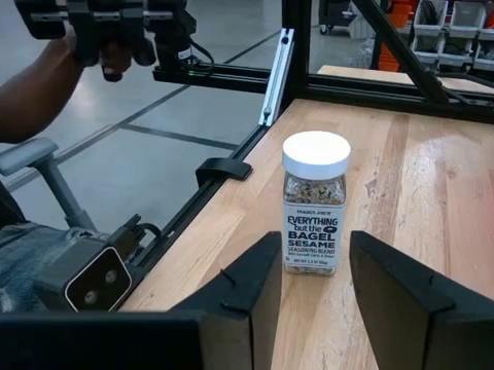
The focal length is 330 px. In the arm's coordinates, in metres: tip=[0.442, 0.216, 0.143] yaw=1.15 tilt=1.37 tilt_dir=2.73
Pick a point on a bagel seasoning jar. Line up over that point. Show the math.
Bagel seasoning jar: pixel (314, 201)
Spot straight below the gripper: below the picture
Offset right in the picture ≈ 0.009 m
Offset up in the picture ≈ 0.100 m
Picture right, in the arm's axes = (cos(yaw), sin(yaw)) = (cos(1.15), sin(1.15)) = (0.408, 0.913)
Picture up, in the arm's axes = (-sin(yaw), cos(yaw)) = (-0.913, 0.408)
Move = offset right × picture right + offset up × picture up = 0.009 × (0.408, 0.913) + 0.100 × (-0.913, 0.408) = (-0.088, 0.049) m
Target = tip + move = (0.442, 0.216) + (-0.088, 0.049) = (0.354, 0.265) m
Distance to move = √((-0.088)² + 0.049²) = 0.101 m
Already lined up (within 0.02 m)? 0.101 ≥ 0.02, so no
